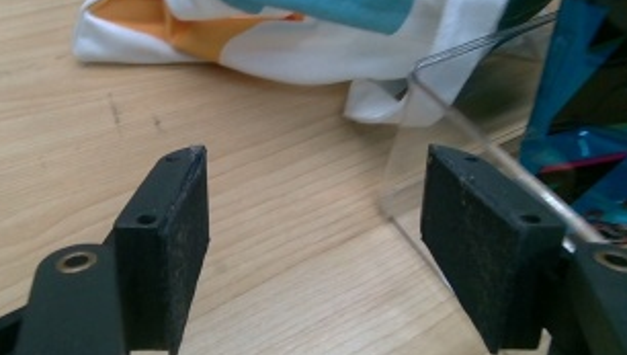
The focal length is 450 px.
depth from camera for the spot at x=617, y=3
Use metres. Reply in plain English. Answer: In this image, the depth of the spot at x=617, y=3 is roughly 0.153 metres.
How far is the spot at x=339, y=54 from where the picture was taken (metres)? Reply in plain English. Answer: From the viewpoint of this photo, the spot at x=339, y=54 is 0.226 metres away.
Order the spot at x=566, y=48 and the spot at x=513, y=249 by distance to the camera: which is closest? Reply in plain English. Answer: Comparing the spot at x=566, y=48 with the spot at x=513, y=249, the nearer to the camera is the spot at x=513, y=249.
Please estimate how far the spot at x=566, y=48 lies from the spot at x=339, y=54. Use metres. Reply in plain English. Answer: The estimated distance from the spot at x=339, y=54 to the spot at x=566, y=48 is 0.099 metres.
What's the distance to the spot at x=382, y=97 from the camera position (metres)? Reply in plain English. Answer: In camera coordinates, the spot at x=382, y=97 has a depth of 0.235 metres.
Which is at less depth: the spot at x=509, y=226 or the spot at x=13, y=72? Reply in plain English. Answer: Depth-wise, of the spot at x=509, y=226 and the spot at x=13, y=72, the nearer is the spot at x=509, y=226.
